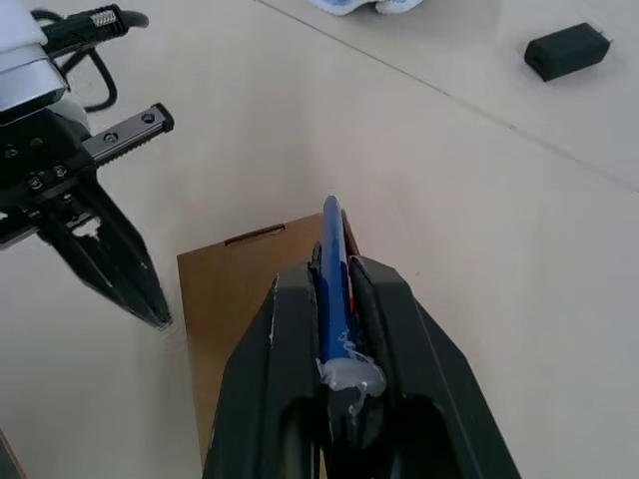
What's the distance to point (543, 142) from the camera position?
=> Looking through the camera, point (543, 142) is about 284 mm away.
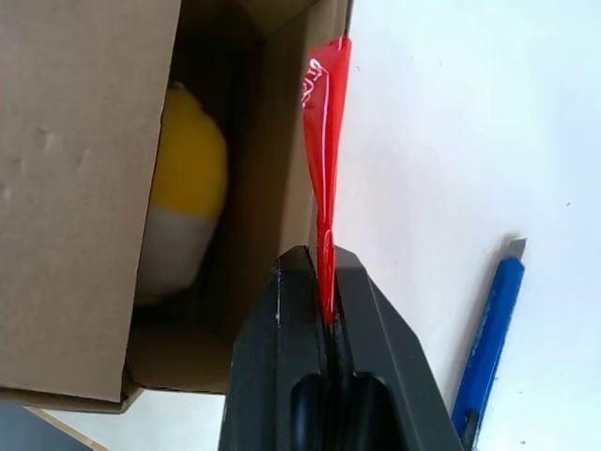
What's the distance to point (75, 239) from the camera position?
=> Looking through the camera, point (75, 239) is about 78 mm away.
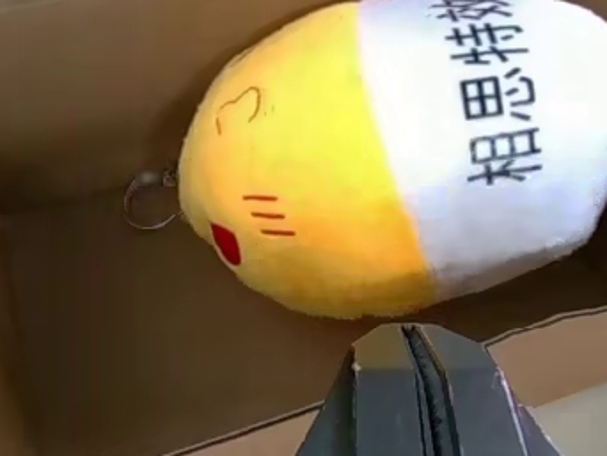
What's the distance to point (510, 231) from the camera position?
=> Looking through the camera, point (510, 231) is about 134 mm away.
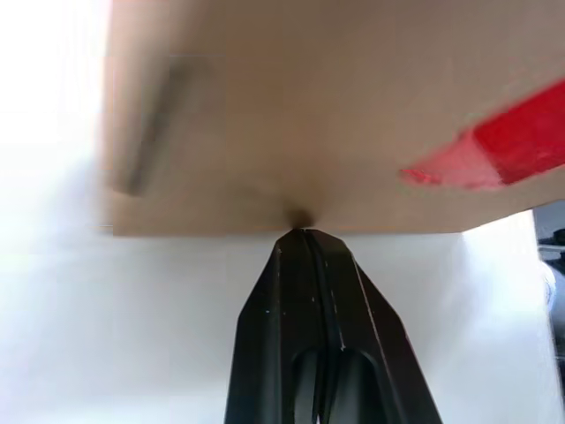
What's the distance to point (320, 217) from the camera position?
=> Looking through the camera, point (320, 217) is about 88 mm away.
